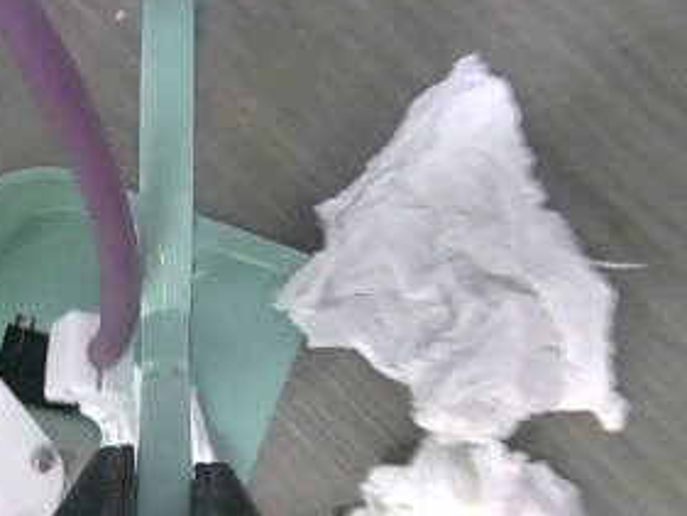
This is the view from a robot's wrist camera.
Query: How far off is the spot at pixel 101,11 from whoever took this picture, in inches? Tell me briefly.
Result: Depth: 13.9 in.
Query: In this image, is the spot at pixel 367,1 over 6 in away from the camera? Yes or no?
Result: Yes
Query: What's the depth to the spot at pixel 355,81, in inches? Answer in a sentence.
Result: I'd say 13.3 in.
